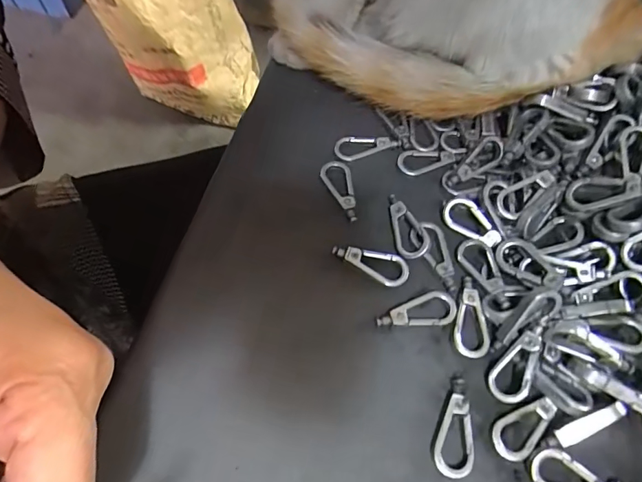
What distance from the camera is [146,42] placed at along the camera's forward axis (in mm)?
923

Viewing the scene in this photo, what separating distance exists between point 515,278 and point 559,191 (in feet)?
0.16

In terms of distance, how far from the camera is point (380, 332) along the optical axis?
20.3 centimetres

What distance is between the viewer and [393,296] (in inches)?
8.24

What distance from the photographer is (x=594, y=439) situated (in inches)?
7.19

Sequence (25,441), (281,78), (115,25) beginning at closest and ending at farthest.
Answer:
(25,441)
(281,78)
(115,25)

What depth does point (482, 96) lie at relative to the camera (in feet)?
0.77

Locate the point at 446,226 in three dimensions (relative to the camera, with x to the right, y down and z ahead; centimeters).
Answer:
(6.3, -0.7, 22.8)

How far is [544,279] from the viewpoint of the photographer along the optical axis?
0.20 metres

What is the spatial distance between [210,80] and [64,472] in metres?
1.02

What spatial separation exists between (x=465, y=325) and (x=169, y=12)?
918 mm

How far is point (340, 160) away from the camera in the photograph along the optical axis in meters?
0.24

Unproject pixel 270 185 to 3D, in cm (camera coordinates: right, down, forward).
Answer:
(-2.6, -2.9, 23.5)

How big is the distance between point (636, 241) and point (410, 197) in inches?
4.07

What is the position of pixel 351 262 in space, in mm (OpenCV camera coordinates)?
(15, 10, 215)

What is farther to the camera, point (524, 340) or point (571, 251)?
point (571, 251)

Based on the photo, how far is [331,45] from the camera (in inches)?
9.51

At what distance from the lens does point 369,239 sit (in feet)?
0.72

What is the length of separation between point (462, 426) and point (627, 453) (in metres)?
0.07

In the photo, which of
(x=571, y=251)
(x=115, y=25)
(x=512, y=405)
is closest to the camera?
(x=512, y=405)

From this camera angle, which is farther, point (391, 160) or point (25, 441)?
point (391, 160)

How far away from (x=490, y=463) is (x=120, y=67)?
1.32 m

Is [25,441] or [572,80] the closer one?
[25,441]
